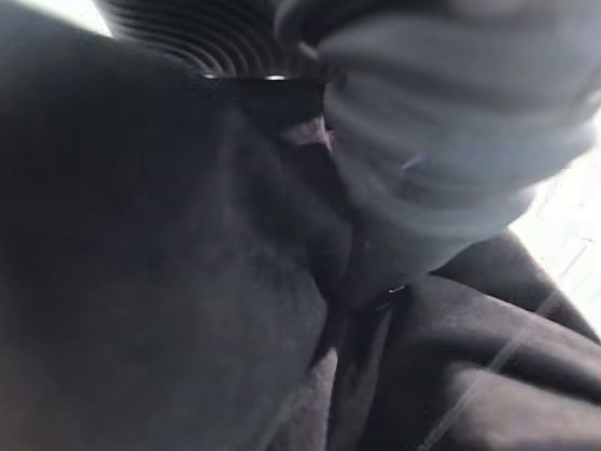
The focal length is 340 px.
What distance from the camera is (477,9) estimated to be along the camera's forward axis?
60 mm

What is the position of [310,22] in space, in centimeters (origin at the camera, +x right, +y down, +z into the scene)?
(0.2, -4.3, 7.3)

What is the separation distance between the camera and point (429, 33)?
6.4cm

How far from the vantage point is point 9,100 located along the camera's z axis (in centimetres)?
8.1

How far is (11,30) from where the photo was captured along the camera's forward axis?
7.0 centimetres

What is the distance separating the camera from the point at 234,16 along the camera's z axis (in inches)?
5.07

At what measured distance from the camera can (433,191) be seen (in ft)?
0.277

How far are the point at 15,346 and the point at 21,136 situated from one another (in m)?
0.052

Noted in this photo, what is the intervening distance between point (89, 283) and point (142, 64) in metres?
0.055

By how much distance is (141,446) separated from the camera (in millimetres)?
72

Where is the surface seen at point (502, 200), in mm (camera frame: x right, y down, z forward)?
(51, -6, 87)

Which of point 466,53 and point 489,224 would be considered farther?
point 489,224

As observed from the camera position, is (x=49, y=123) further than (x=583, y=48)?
Yes

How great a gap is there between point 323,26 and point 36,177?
77 mm

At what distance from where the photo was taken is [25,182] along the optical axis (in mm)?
82

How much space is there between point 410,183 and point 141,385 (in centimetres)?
8.3

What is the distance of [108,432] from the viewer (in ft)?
0.211

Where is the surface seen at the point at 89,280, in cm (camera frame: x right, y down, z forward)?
(-5.3, 1.4, 8.4)
